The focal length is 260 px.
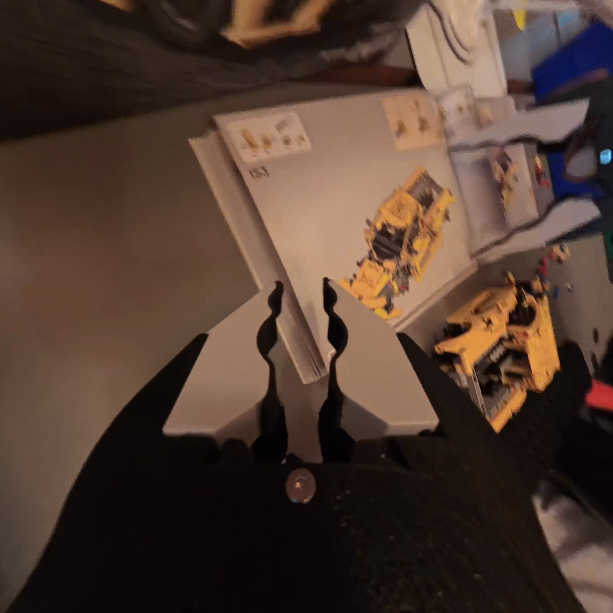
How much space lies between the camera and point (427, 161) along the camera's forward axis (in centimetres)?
26.9

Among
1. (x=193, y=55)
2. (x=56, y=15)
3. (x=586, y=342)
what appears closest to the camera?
(x=56, y=15)

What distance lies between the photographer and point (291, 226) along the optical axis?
20.2 cm

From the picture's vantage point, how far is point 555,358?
0.296 m

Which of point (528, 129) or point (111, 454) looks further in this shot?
point (528, 129)

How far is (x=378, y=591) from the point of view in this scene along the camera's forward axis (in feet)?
0.125

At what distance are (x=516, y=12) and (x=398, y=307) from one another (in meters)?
0.572

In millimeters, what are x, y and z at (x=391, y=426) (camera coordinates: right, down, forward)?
(21, 30, 64)

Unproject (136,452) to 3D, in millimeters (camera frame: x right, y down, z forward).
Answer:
(-39, 33, 58)

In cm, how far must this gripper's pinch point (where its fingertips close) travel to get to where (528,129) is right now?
25.2

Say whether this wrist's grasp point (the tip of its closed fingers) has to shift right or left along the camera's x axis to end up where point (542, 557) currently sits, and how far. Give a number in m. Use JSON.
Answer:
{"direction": "right", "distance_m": 0.041}

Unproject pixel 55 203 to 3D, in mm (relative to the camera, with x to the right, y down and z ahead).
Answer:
(-132, -54, 135)

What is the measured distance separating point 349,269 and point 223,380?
6.88 inches

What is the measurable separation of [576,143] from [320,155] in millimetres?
224

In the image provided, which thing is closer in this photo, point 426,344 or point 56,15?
point 56,15

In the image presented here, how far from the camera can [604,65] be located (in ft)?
1.258

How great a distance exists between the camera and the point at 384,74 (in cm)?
26.4

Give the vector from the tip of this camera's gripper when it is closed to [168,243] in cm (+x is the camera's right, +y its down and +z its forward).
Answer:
(-8.7, -2.5, 0.9)

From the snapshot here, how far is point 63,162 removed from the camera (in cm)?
13.7

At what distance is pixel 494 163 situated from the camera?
364 millimetres

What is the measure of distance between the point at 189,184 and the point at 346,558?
19.3 centimetres

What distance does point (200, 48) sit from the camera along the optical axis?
133 millimetres

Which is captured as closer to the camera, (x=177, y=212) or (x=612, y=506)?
(x=177, y=212)

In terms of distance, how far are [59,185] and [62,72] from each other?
0.052 meters

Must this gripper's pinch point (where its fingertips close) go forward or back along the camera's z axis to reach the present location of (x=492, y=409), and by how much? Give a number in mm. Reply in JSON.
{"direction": "forward", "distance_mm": 117}

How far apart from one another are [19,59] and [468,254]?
36.7 centimetres

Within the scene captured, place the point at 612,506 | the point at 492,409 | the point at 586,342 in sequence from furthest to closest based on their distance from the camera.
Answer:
the point at 586,342 > the point at 612,506 > the point at 492,409
